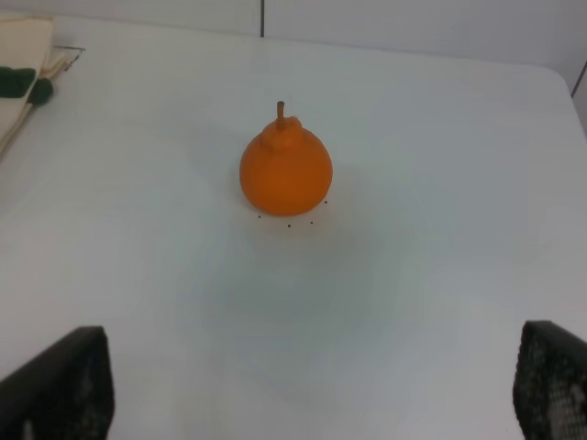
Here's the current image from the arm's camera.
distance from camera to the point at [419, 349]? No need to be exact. 40 centimetres
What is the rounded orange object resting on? The rounded orange object is on a white tabletop.
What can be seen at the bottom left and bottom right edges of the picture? They are the dark, blurry fingers of the gripper.
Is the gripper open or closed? It is open.
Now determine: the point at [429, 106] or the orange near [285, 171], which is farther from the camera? The point at [429, 106]
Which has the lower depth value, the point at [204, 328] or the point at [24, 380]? The point at [24, 380]
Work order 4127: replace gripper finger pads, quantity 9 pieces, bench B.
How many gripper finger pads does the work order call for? 9 pieces
